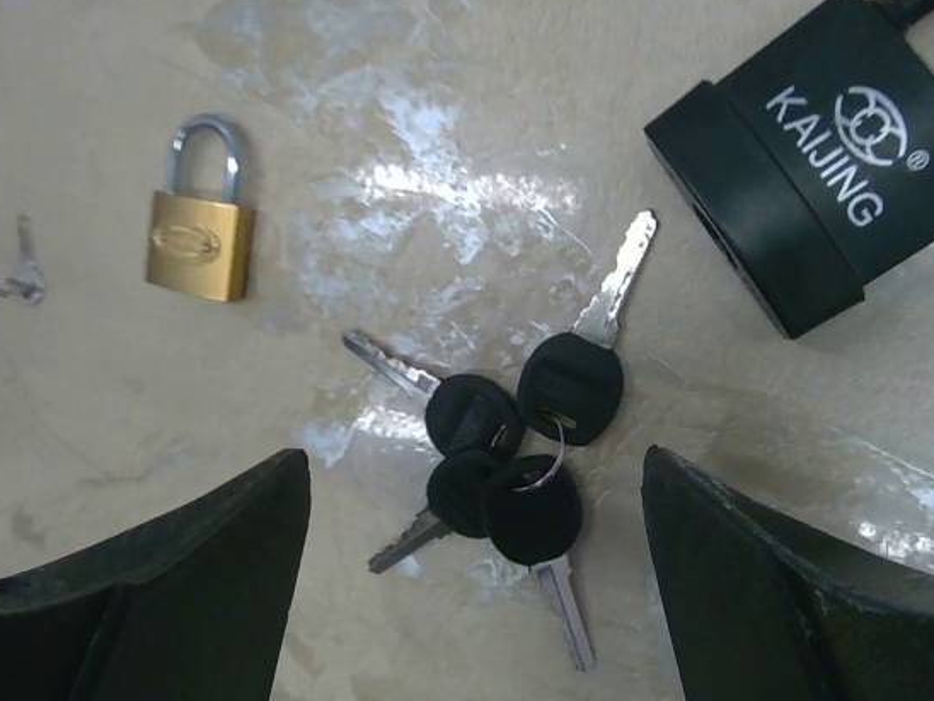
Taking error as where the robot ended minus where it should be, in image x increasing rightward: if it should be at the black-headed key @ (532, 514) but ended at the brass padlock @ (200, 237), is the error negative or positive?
negative

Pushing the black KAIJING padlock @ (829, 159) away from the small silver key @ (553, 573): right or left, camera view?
right

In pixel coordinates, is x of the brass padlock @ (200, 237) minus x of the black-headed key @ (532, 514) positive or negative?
negative

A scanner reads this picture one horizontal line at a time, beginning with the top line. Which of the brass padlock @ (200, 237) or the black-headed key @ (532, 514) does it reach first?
the brass padlock

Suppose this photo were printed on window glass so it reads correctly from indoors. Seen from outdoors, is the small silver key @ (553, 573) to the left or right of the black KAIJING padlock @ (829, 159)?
right

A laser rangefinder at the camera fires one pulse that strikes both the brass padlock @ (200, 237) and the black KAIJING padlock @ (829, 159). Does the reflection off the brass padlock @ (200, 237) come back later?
yes

